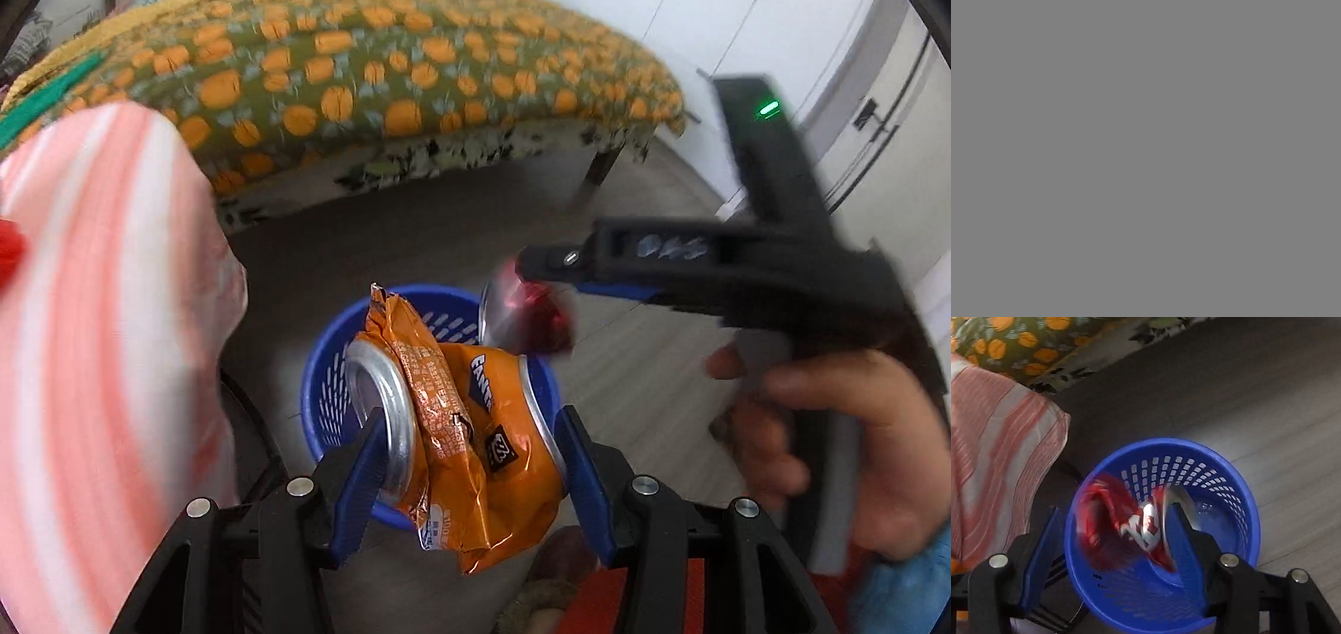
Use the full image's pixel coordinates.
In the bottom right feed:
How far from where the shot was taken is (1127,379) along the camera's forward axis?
70.1cm

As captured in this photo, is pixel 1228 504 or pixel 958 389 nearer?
pixel 958 389

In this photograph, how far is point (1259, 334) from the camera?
1.906 feet

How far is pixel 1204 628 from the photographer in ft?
1.493

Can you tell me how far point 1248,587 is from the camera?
0.226 ft

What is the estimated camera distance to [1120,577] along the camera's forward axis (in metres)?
0.404

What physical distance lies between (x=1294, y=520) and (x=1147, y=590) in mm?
326

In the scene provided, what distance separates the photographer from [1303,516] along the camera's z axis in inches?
17.56

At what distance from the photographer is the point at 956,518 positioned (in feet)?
0.662

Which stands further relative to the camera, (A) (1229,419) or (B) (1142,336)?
(A) (1229,419)

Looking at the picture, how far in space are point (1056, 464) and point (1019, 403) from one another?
0.323m

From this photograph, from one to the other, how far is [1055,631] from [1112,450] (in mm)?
501

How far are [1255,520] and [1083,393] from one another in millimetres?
667

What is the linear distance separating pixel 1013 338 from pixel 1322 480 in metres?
0.664

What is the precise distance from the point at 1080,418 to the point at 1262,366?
0.543m

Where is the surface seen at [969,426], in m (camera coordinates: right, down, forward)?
(-0.205, -0.054, 0.236)

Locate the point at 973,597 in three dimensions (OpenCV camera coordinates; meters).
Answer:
(-0.048, 0.037, 0.054)

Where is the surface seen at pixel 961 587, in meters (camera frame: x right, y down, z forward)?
(-0.060, 0.040, 0.062)

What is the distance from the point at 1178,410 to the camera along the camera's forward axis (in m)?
0.616

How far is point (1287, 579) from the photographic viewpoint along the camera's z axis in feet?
0.244

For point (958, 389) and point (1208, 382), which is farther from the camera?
point (1208, 382)

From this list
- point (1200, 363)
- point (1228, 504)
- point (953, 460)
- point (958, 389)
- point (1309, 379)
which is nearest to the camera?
point (953, 460)

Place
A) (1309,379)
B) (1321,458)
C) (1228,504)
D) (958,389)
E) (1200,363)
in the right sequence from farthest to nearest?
(1200,363), (1309,379), (1321,458), (1228,504), (958,389)
